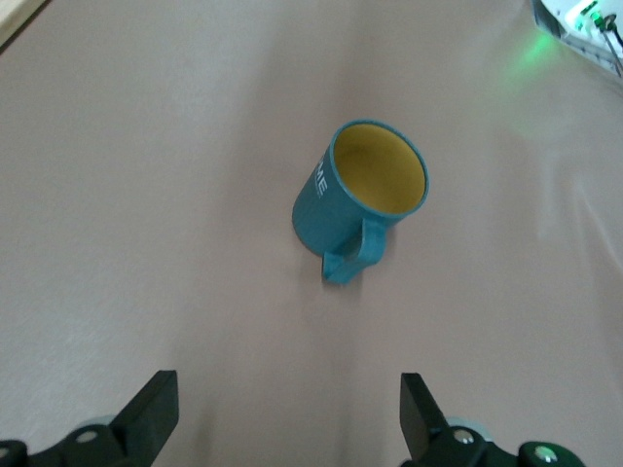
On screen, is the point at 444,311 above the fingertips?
Yes.
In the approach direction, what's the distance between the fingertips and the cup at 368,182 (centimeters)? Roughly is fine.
15 cm.
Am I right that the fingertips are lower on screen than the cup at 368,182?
Yes.
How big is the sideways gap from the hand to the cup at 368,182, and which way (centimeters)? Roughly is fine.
Probably 5 cm to the right.
